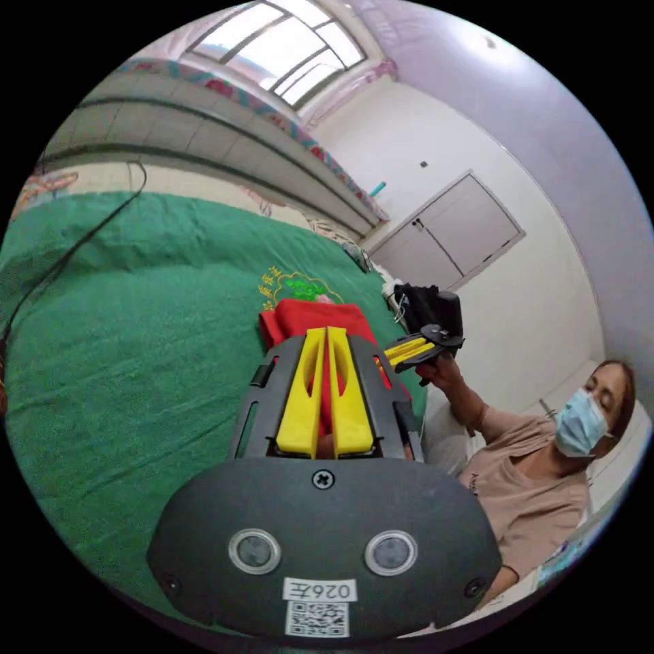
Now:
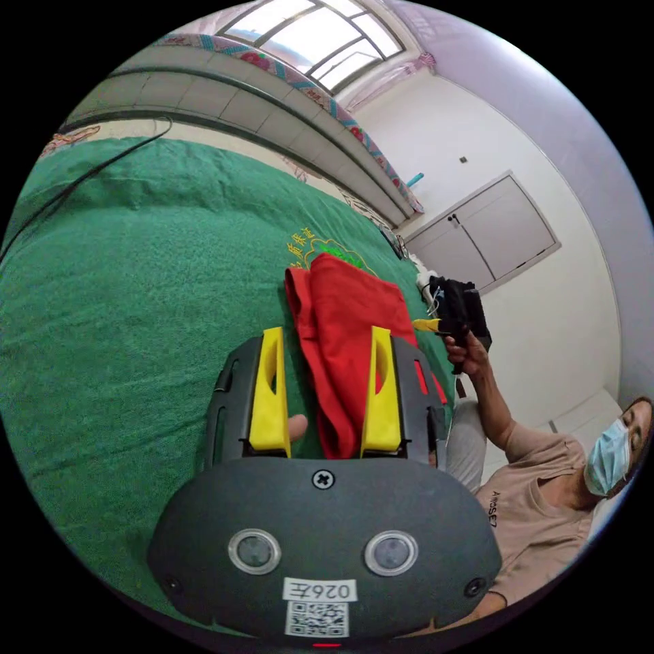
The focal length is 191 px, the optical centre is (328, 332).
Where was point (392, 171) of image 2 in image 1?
[354, 185]
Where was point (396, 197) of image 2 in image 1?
[360, 209]
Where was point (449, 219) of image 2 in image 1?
[414, 223]
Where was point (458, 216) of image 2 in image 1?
[422, 220]
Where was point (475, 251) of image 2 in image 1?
[441, 251]
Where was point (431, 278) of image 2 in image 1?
[396, 287]
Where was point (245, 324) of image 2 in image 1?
[235, 360]
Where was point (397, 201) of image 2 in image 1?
[362, 213]
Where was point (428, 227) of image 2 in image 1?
[394, 234]
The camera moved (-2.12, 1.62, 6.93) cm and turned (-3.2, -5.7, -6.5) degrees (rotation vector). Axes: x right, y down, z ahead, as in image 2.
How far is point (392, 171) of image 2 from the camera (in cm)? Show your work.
Same point in image 1: (354, 185)
Lens distortion: too large to triangulate
Depth by eye ≈ 118.3 cm
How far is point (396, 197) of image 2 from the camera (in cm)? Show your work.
Same point in image 1: (360, 209)
Lens distortion: too large to triangulate
Depth by eye ≈ 158.2 cm
